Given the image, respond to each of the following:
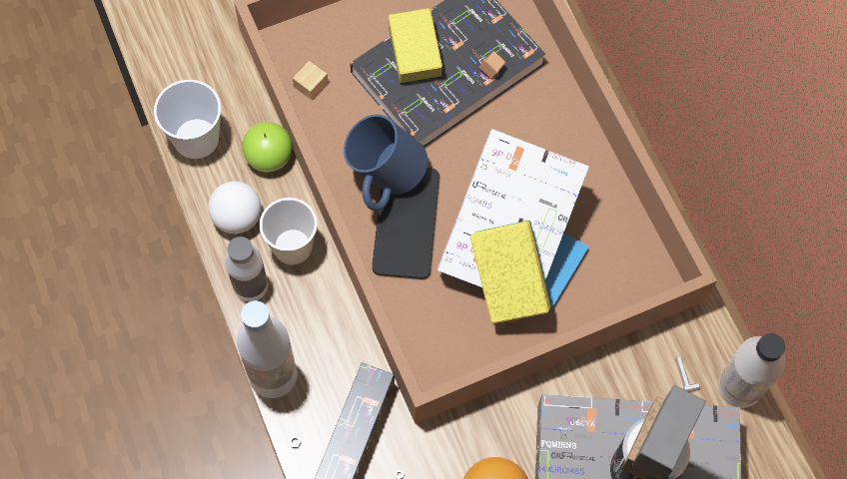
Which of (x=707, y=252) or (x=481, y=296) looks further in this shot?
(x=707, y=252)

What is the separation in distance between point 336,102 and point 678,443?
0.702 m

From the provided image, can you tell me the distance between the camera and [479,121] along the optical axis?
1882 millimetres

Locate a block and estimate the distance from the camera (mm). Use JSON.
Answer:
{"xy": [669, 433], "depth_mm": 1448}

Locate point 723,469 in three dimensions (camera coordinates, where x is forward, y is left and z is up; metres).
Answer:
(1.656, -0.350, -0.269)

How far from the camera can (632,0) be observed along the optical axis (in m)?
2.528

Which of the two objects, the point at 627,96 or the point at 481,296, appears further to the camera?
the point at 627,96

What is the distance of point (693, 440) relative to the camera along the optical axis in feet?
5.474

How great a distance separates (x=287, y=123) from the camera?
181.1 cm

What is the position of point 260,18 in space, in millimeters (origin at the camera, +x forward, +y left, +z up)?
(1903, 219, 297)

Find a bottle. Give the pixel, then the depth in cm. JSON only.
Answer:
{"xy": [246, 269], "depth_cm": 169.6}

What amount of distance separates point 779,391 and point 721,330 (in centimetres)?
81.2

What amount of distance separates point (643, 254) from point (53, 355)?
1.205 metres

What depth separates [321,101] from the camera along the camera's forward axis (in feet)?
6.201

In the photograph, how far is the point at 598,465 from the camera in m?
1.656

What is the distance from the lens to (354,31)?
1931mm

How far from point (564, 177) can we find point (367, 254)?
10.67 inches

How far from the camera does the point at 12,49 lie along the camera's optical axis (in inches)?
109.09
